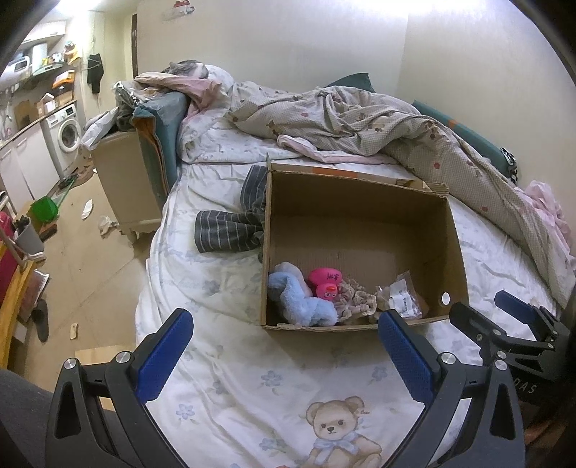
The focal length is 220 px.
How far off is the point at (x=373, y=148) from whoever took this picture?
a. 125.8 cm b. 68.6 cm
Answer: b
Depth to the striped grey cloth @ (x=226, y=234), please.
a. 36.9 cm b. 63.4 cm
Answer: a
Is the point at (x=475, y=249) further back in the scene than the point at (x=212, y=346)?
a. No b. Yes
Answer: b
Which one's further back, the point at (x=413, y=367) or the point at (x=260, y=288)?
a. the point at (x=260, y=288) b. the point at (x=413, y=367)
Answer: a
